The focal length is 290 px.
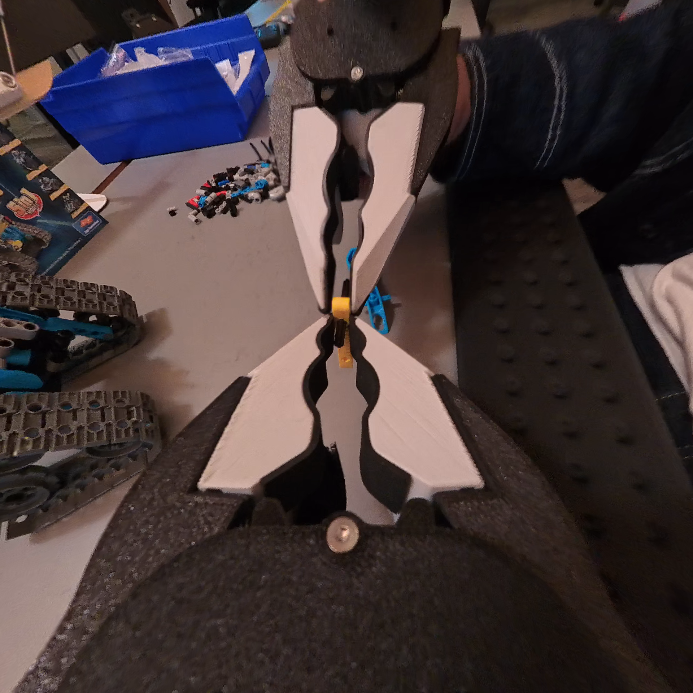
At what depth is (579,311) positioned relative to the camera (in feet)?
0.616

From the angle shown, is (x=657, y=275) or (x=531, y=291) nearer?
(x=531, y=291)

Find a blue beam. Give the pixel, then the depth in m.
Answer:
(376, 311), 0.230 m

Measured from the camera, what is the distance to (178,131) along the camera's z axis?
44.8 cm

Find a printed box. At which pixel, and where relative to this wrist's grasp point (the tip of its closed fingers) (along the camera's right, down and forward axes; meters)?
[34,210], offset (-0.350, -0.138, 0.173)

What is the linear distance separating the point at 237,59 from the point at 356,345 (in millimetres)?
676

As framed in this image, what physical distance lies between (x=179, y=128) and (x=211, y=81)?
0.306ft

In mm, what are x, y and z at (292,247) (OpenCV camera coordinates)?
(-56, -103, 302)

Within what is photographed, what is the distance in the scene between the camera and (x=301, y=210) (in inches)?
5.90

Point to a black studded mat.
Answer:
[544, 375]

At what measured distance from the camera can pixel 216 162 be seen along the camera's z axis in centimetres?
43.5

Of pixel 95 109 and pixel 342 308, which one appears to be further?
pixel 95 109

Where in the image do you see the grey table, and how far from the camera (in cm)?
(225, 292), 28.1 cm

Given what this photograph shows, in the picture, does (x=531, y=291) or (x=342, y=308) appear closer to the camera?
(x=342, y=308)

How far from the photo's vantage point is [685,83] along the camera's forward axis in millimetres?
212

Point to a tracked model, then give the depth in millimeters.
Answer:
(67, 337), 186 millimeters

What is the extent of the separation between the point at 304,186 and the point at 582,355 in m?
0.185

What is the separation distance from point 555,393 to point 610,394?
27 millimetres

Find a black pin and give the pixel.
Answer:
[339,332]

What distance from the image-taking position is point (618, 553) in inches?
4.90

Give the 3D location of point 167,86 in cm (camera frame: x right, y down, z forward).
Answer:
(-24.4, -35.4, 39.5)

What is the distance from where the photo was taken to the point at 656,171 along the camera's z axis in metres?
0.221

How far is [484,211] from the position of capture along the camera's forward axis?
0.255 metres
